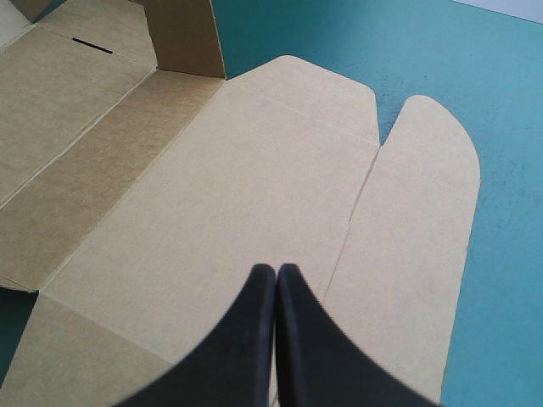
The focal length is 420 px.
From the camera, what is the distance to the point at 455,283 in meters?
0.346

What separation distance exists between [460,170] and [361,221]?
131 mm

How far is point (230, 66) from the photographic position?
1.668 feet

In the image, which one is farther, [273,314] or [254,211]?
[254,211]

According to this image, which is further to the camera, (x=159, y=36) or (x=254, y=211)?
(x=159, y=36)

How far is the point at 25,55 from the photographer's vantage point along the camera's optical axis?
48.8 cm

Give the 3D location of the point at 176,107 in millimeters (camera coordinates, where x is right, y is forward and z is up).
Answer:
(-101, 453, 83)

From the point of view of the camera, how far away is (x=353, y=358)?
0.244 ft

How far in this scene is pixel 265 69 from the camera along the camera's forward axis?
1.672 ft

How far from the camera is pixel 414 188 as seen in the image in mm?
406

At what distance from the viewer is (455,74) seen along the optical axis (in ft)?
1.750

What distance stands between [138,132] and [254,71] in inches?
6.39

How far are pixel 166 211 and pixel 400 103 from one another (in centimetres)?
29.6

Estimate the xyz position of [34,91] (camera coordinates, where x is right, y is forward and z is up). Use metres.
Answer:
(-0.251, 0.451, 0.099)

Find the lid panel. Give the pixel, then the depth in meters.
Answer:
(230,195), 0.383 meters

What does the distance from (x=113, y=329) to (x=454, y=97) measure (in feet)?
1.443

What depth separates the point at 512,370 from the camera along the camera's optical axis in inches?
12.08

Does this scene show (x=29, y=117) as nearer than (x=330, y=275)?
No
